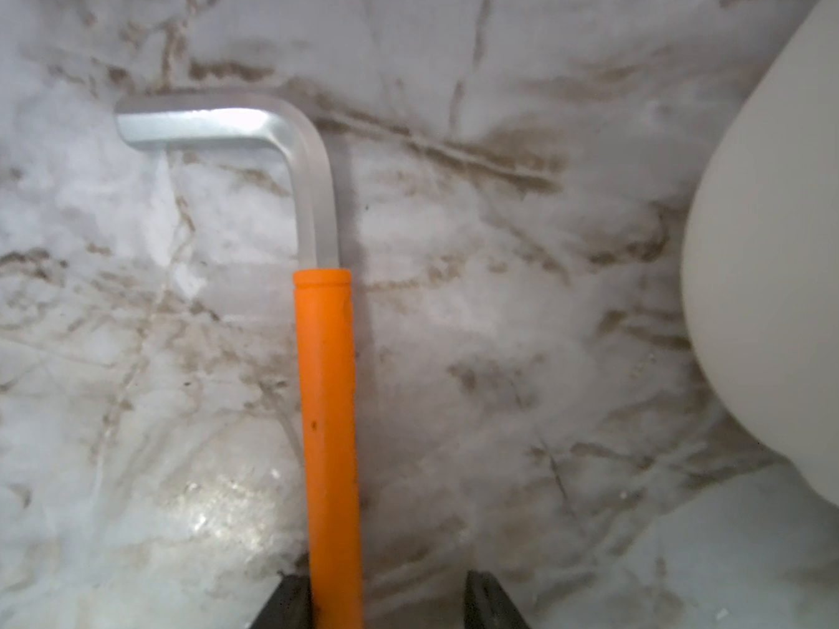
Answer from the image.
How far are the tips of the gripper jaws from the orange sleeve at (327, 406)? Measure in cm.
4.5

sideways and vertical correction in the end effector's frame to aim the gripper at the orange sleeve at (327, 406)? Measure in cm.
1.3 to the left, 4.3 up

